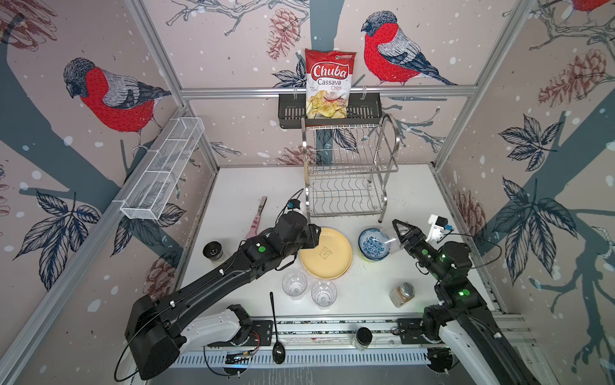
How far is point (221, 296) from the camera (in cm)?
47.5
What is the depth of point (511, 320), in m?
0.79
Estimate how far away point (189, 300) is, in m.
0.43
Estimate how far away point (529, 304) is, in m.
0.74
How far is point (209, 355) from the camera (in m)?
0.71
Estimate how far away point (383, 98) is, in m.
1.00
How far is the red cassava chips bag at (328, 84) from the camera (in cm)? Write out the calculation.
Edges: (306, 84), (350, 84)
Actual span ≈ 16.6 cm
Span in pixels = 350 - 306 = 44 px
Focal length ≈ 230 px
Distance = focal length · actual span / span in pixels = 230 · 16.6 / 44 = 86.8 cm
